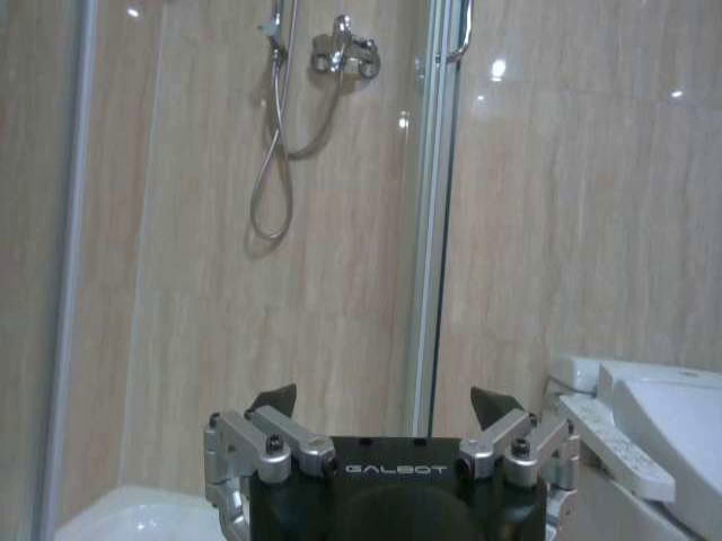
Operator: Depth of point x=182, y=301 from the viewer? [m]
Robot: 1.093m.
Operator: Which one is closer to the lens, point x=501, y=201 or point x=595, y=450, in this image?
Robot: Point x=595, y=450.
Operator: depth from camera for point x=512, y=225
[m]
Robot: 1.104m.
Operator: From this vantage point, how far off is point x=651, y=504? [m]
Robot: 0.640m.
